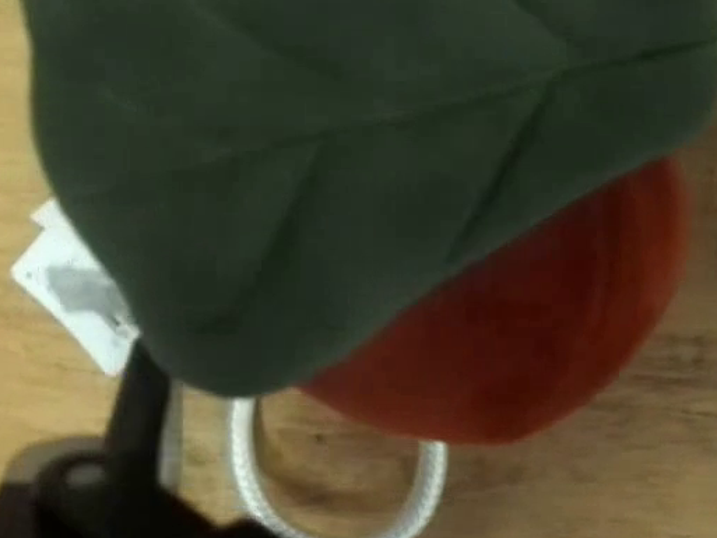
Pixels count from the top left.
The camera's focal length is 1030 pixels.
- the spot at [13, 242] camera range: 9 inches
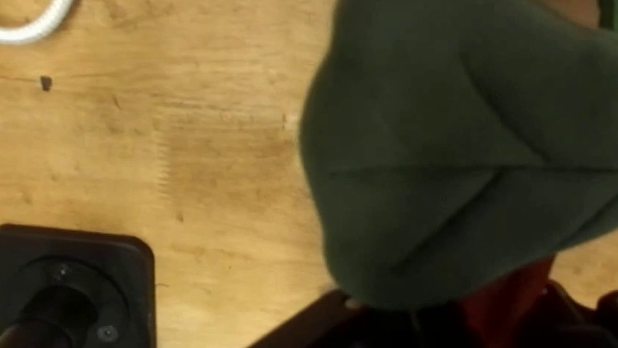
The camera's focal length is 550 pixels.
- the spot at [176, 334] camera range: 11 inches
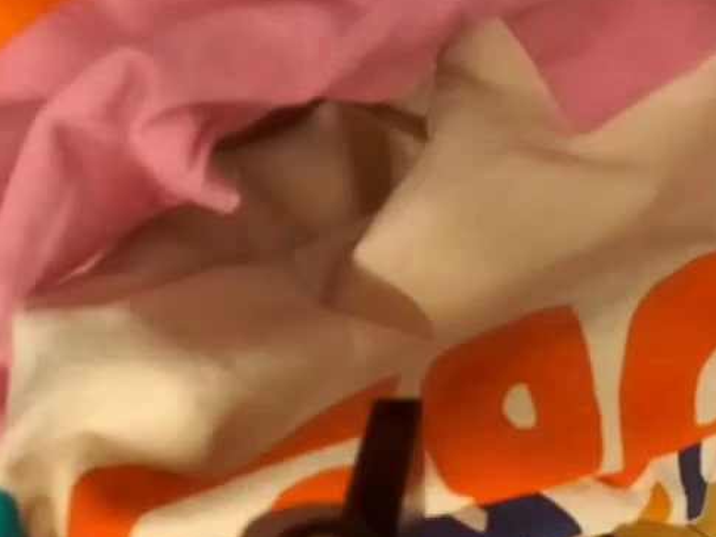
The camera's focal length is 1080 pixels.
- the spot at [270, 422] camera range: 8 inches
